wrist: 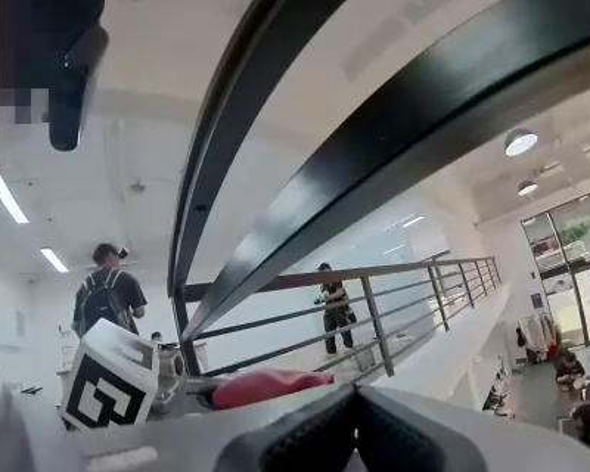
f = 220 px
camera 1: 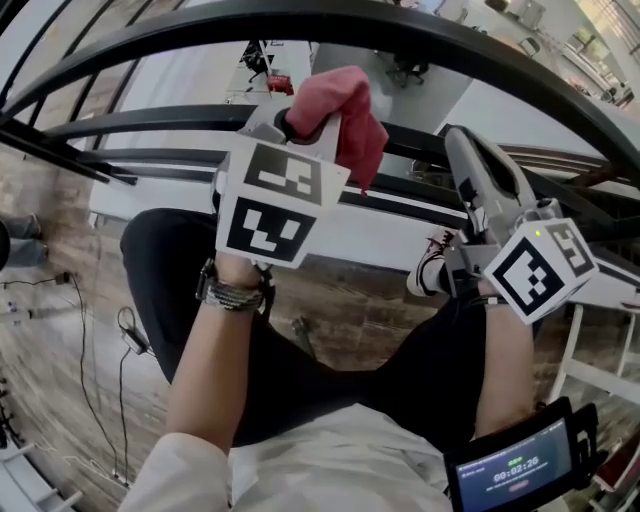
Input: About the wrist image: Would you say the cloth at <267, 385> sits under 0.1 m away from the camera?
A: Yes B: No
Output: B
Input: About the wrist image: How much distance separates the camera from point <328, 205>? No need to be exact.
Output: 0.1 m
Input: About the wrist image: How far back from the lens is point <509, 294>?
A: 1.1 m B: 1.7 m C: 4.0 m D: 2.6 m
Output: C
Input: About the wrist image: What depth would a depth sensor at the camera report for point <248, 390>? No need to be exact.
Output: 0.2 m
